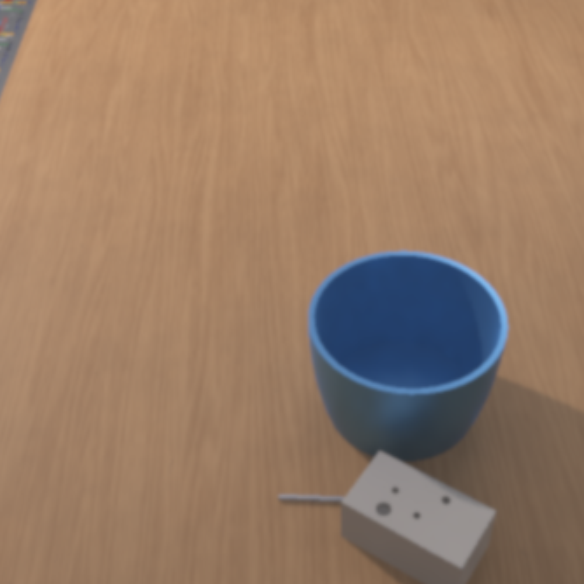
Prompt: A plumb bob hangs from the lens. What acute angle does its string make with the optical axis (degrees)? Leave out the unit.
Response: 46

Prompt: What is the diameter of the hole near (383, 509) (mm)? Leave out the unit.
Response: 12

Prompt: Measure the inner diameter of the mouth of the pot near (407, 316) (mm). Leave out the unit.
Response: 150

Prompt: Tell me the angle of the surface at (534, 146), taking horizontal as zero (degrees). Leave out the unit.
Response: 0

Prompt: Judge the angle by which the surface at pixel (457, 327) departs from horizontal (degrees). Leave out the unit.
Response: 81

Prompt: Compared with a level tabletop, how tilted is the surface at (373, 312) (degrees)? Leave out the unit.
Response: 81

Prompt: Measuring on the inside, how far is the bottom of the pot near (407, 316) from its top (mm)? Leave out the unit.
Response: 97

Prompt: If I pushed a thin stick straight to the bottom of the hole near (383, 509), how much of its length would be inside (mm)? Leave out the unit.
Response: 6

